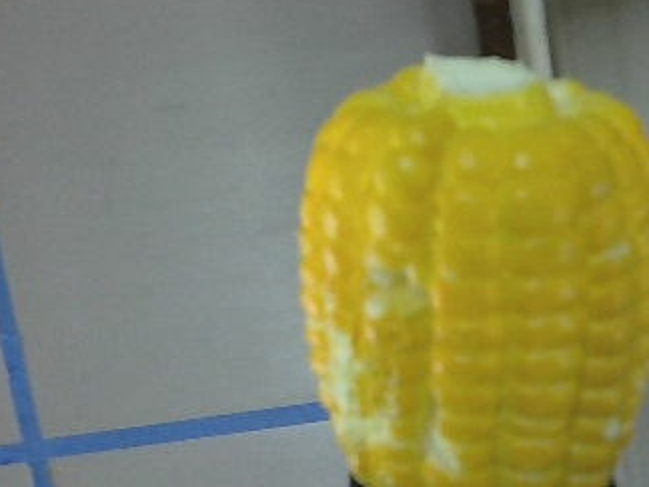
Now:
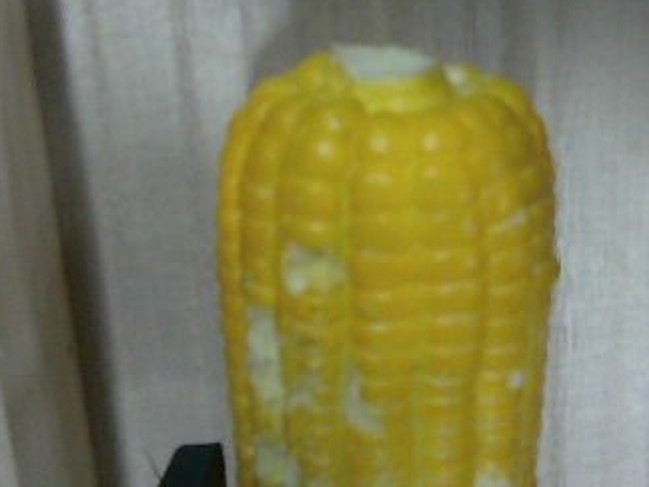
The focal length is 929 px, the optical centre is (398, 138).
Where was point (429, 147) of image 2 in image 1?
moved
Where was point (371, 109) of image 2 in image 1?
moved
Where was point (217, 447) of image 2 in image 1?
on the gripper
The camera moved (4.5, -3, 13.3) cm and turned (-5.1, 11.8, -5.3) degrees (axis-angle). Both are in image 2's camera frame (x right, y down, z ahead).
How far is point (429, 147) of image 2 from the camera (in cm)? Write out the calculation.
Same point in image 1: it moved, so can't triangulate
Depth by eye ≈ 11.4 cm
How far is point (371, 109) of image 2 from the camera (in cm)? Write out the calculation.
Same point in image 1: it moved, so can't triangulate
Depth by eye ≈ 11.7 cm
